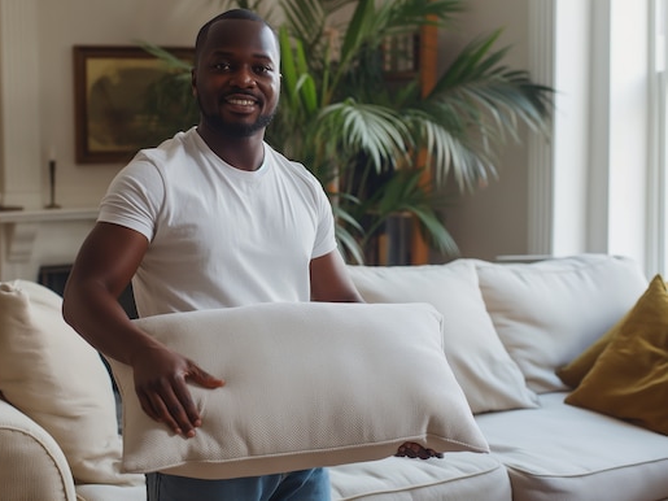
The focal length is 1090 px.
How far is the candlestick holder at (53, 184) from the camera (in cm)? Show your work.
Edge pixels: (52, 159), (52, 208)
Real span ≈ 23.1 cm
Apparent span = 208 - 159 = 49 px
Depth = focal length * real span / apparent span = 1090 * 23.1 / 49 = 513.9 cm
